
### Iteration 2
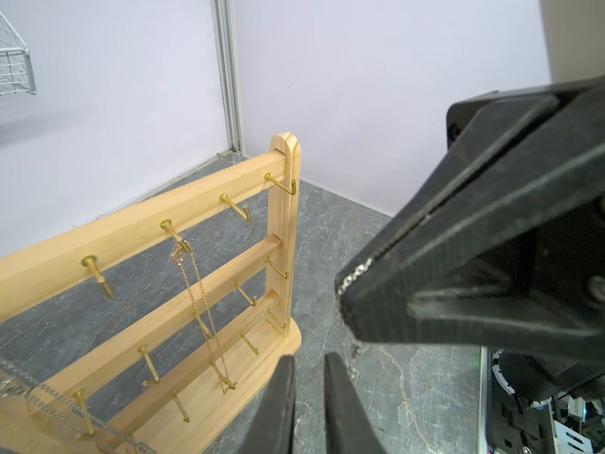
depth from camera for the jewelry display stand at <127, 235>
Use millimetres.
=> 148
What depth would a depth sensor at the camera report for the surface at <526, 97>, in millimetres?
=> 69

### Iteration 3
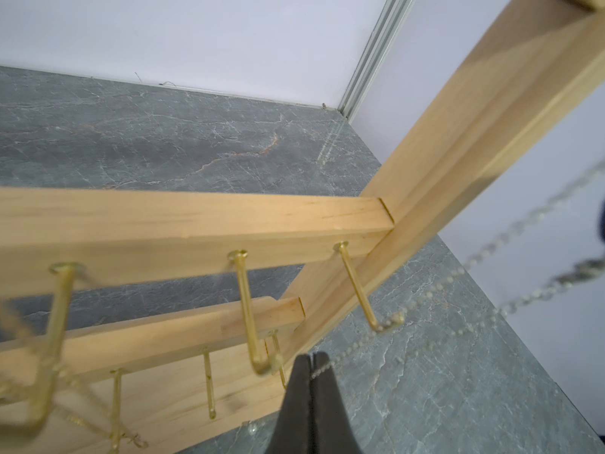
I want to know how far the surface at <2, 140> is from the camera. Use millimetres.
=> 260
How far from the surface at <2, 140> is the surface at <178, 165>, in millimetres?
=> 161
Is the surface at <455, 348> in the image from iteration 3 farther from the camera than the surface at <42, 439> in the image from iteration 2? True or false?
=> True.
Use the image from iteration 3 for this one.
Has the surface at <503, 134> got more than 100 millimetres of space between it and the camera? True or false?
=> False.
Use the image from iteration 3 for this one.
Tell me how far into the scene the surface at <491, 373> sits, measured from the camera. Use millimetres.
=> 317
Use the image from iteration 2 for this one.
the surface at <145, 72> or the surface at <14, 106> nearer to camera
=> surface at <14, 106>
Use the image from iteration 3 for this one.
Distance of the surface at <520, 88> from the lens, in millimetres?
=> 69
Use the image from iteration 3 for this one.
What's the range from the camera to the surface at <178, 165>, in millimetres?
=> 327
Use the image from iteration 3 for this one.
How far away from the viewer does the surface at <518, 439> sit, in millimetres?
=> 277
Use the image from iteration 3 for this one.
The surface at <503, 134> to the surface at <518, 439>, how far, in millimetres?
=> 361
